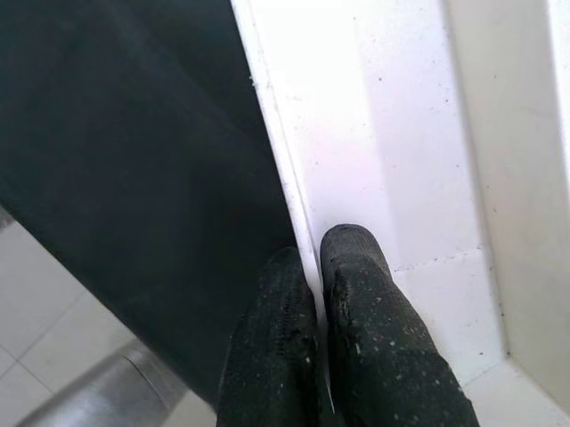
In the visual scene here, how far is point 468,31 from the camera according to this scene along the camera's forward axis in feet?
0.397

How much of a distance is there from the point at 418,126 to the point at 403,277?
5.2 cm

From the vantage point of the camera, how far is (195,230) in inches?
6.50

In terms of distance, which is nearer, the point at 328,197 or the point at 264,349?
the point at 264,349

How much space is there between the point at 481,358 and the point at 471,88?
9.7cm

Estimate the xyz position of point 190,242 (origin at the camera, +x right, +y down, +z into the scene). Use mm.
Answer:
(-44, 15, 167)

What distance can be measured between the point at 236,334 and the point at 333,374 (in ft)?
0.063

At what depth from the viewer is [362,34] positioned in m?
0.123

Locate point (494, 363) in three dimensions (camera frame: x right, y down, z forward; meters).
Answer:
(0.077, 0.057, 0.133)

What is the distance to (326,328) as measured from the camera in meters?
0.072

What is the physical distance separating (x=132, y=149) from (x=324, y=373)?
0.135 meters

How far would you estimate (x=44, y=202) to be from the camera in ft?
0.559

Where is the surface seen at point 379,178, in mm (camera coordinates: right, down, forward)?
(32, -11, 123)

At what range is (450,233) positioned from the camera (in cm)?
12.6

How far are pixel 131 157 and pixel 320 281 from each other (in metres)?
0.124

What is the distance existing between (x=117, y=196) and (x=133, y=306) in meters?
0.053

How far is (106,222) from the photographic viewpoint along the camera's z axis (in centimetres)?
17.0

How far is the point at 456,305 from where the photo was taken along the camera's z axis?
0.420 feet

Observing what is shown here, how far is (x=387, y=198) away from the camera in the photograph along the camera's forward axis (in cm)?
12.4

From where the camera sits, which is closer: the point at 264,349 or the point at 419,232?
the point at 264,349

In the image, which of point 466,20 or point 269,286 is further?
point 466,20
